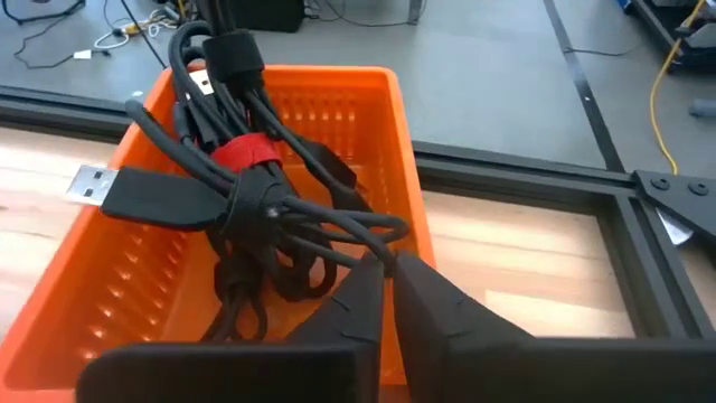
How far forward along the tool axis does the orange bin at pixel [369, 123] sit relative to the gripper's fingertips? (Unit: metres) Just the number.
0.100
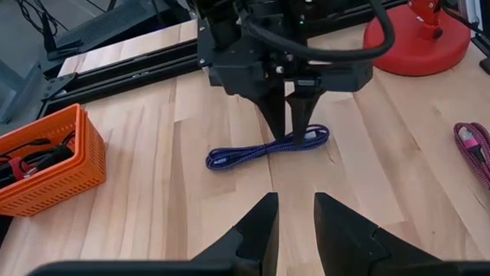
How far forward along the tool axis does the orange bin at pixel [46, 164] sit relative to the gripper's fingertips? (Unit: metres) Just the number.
0.242
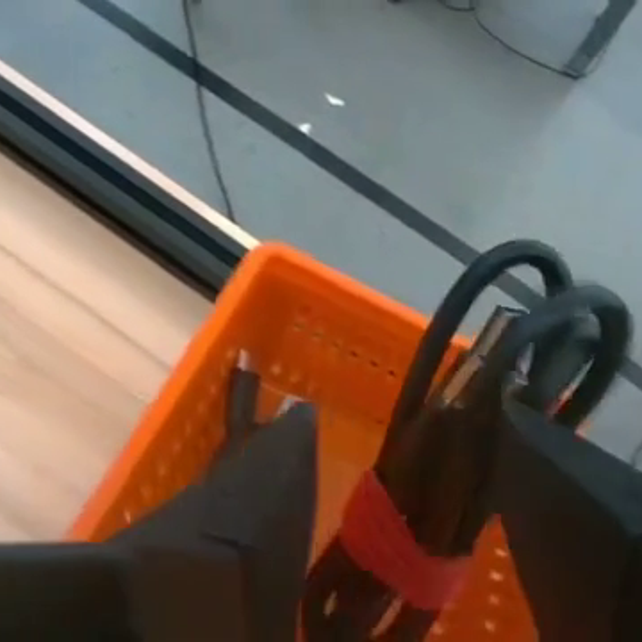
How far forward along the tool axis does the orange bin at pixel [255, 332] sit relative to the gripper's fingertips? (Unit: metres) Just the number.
0.079
